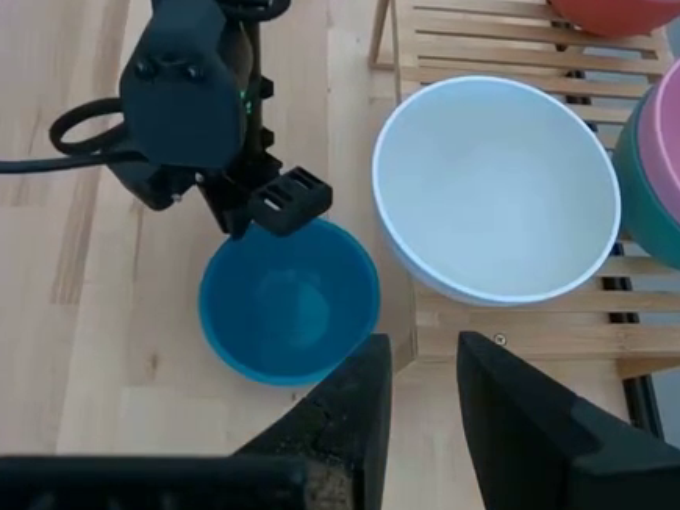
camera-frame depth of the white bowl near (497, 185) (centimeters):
34
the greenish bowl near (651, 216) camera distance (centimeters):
30
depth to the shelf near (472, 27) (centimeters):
43
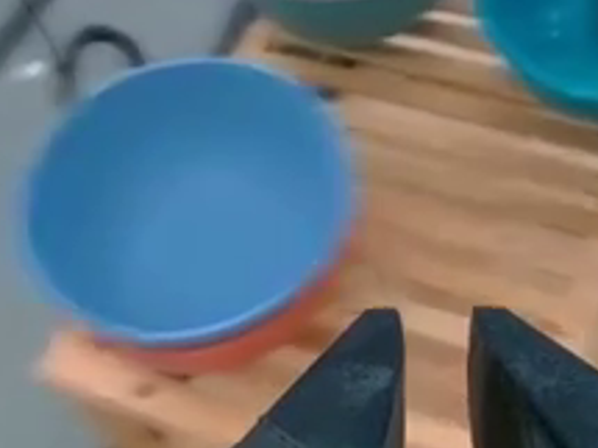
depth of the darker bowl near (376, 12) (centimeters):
49
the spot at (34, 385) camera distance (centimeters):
161
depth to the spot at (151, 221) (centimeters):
45
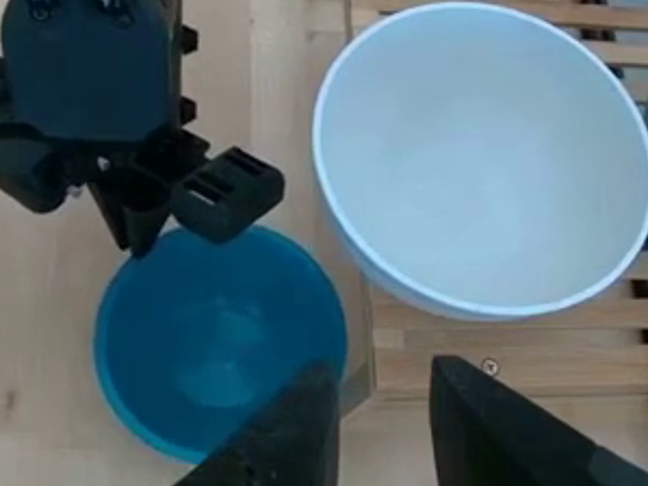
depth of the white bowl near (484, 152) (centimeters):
35
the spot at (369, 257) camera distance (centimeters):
27
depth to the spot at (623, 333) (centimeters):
36
